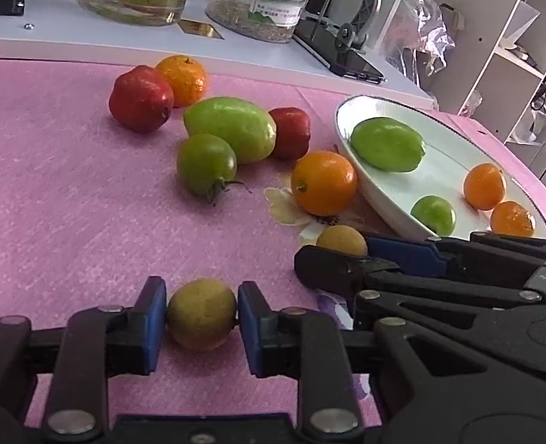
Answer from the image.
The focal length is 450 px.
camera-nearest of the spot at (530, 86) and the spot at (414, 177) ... The spot at (414, 177).
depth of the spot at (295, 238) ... 0.228 m.
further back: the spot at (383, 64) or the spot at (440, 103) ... The spot at (440, 103).
